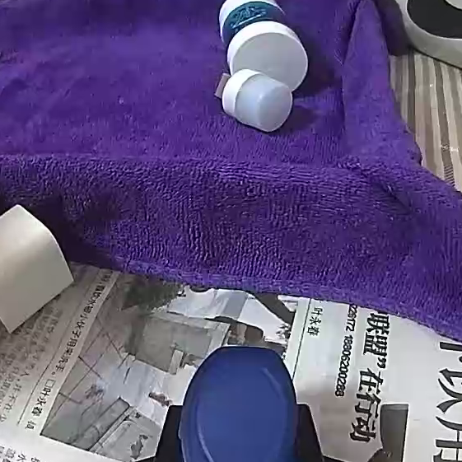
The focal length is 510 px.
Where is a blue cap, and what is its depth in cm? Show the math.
Location: (240, 403)
Edges: (180, 426), (294, 439)
Span in the image = √((294 − 180)² + (439 − 426)²) = 115 px
Actual span ≈ 2.2 cm
Depth = focal length × actual span / span in the image = 510 × 2.2 / 115 = 9.8 cm
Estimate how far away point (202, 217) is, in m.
0.14
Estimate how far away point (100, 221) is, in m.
0.15
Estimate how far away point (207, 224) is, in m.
0.15
